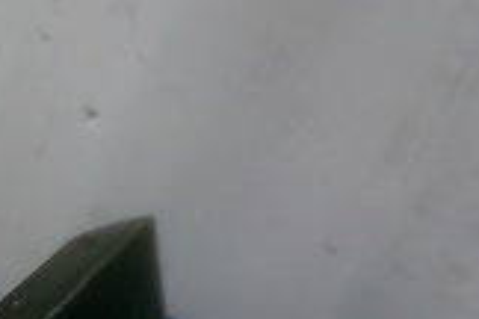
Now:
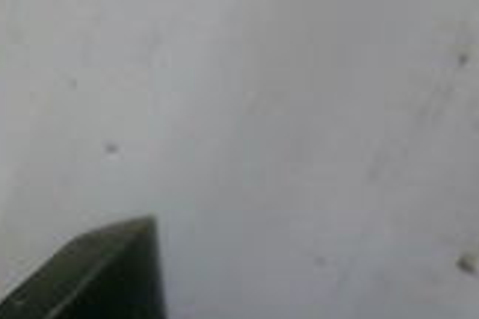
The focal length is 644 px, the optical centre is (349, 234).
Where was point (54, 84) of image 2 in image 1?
[23, 36]
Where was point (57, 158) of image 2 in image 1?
[30, 122]
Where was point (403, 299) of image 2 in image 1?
[425, 295]
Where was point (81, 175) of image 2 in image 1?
[58, 143]
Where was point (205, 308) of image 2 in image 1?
[201, 296]
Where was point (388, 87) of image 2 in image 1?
[416, 50]
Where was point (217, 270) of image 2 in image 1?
[214, 255]
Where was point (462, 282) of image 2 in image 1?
out of view
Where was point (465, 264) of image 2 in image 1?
out of view
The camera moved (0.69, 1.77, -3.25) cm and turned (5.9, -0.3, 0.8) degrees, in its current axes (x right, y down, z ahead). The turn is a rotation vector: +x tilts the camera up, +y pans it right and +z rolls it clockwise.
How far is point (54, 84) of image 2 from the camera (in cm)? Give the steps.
Match in image 1: (23, 36)
Lens distortion: small
Without the rotation = (23, 36) rotated by (-5.9, 0.3, -0.8) degrees = (33, 111)
Disparity in y = 111 - 84 = 27 px
Pixels from centre = 111 - 234 = -123 px
Depth = (focal length * move down - pixels from centre * move ahead) / disparity = (644 * 1.77 - (-123) * (-3.25)) / 27 = (1139.88 - 399.75) / 27 = 740.13 / 27 = 27.4 cm
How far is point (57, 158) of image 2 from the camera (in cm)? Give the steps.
Match in image 1: (30, 122)
Lens distortion: small
Without the rotation = (30, 122) rotated by (-5.9, 0.3, -0.8) degrees = (37, 194)
Disparity in y = 194 - 158 = 36 px
Pixels from centre = 194 - 234 = -40 px
Depth = (focal length * move down - pixels from centre * move ahead) / disparity = (644 * 1.77 - (-40) * (-3.25)) / 36 = (1139.88 - 130) / 36 = 1009.88 / 36 = 28.1 cm
